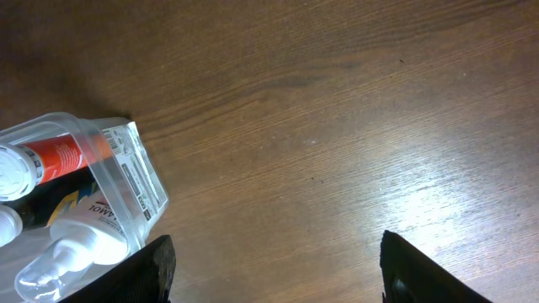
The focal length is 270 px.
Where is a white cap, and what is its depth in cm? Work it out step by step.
Position in the image: (18, 167)
Edge pixels: (18, 148), (18, 198)
Span in the image = 198 - 148 = 50 px
Physical span ≈ 3.0 cm
Depth = focal length × physical span / span in the image = 270 × 3.0 / 50 = 16.2 cm
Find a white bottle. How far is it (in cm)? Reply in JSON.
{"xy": [87, 232], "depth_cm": 20.9}
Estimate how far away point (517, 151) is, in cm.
29.3
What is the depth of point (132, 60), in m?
0.278
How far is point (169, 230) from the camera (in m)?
0.319
